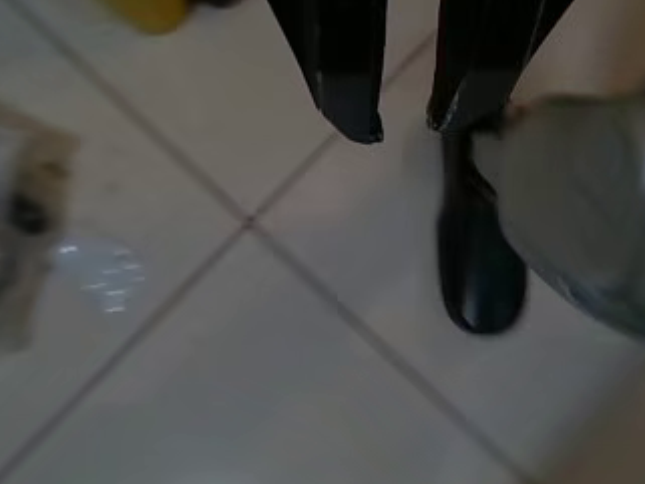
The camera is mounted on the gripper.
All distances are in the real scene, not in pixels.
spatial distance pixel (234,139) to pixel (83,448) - 26.7 centimetres
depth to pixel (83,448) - 60.8 centimetres
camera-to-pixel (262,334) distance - 63.2 centimetres
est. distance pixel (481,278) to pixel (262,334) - 17.7 centimetres
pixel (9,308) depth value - 60.9 centimetres
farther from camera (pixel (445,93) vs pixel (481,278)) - pixel (481,278)
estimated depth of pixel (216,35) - 66.4 centimetres
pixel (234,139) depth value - 65.3 centimetres
